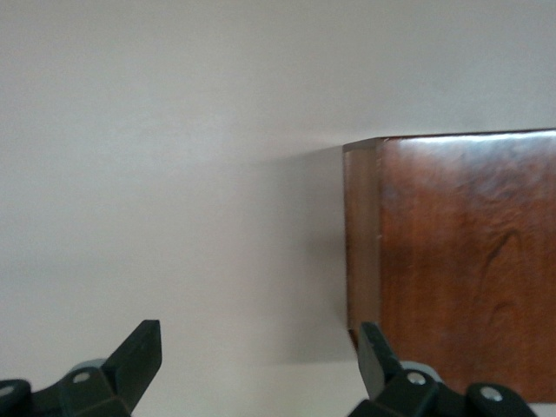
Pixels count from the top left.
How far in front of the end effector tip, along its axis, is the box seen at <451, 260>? Around 23.0 centimetres forward.
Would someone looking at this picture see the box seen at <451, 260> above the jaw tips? Yes.
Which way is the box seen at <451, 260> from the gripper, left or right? Right, as far as I can tell.
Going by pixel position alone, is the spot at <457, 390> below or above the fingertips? In the photo, the spot at <457, 390> is below the fingertips.
